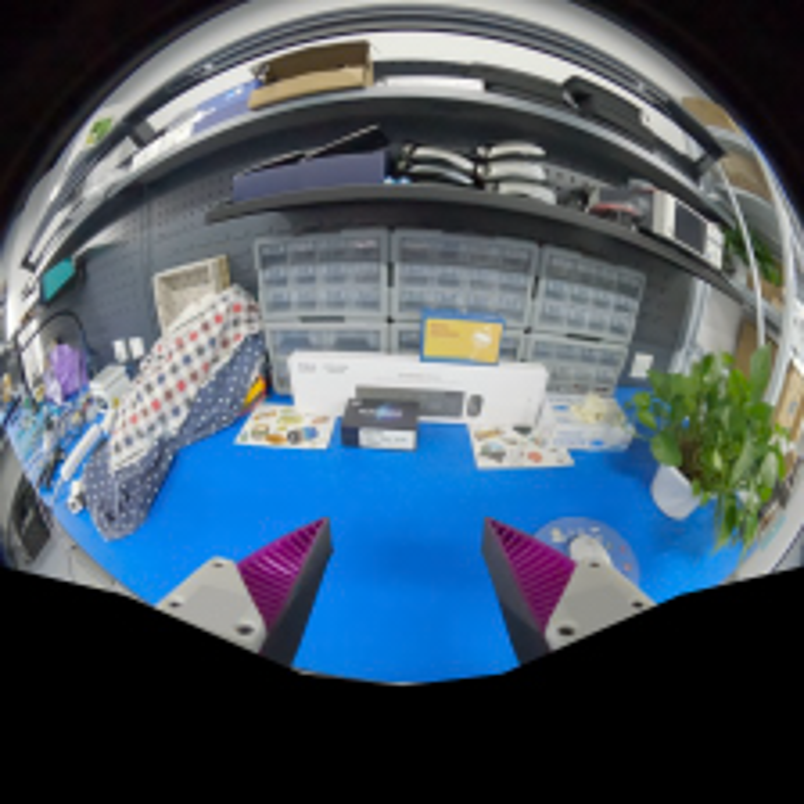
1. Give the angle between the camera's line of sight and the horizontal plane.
33 degrees
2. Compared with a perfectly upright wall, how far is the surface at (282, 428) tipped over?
89 degrees
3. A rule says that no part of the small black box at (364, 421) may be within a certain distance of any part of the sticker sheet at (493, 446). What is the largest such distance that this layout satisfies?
114mm
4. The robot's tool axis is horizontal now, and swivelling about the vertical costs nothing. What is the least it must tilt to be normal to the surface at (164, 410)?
8 degrees
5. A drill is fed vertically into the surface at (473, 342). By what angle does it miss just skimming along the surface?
1 degree
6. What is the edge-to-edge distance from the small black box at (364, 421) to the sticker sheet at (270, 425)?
39mm
